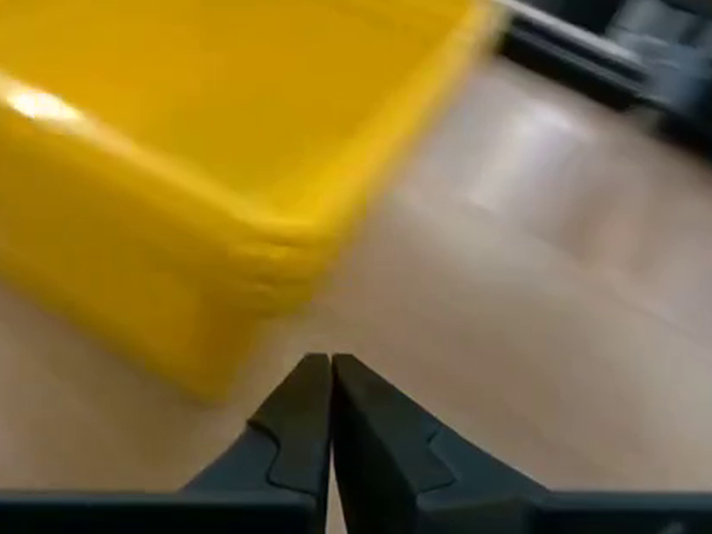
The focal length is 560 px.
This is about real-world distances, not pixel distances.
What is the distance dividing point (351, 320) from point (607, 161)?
0.271m

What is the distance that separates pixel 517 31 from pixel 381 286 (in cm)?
36.1

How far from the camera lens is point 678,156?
45.9 centimetres

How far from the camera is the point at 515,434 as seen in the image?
8.47 inches

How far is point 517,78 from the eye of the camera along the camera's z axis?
47.6 centimetres

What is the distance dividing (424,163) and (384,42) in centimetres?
11.7

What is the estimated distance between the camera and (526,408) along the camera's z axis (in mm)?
226

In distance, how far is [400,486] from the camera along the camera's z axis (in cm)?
6.3

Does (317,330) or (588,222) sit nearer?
(317,330)

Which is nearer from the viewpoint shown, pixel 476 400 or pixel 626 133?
pixel 476 400

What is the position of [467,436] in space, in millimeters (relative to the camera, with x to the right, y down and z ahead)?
(40, 62, 207)

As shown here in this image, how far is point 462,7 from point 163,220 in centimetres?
15.1

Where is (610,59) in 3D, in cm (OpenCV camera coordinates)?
(22.5, -18.4, 53.3)

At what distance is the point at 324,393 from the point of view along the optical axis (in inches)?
3.33

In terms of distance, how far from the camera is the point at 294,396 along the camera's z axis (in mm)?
82

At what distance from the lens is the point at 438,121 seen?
37.9 centimetres

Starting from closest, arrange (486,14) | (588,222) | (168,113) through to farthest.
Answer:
(486,14)
(168,113)
(588,222)

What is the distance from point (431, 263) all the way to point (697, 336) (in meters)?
0.143

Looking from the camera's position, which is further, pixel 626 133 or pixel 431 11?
pixel 626 133

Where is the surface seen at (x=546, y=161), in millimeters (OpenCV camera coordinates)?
(123, -68, 384)

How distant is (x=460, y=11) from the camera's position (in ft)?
0.692

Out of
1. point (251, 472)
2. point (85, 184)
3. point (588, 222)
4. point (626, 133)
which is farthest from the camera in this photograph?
point (626, 133)

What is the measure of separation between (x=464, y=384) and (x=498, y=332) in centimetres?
3.9
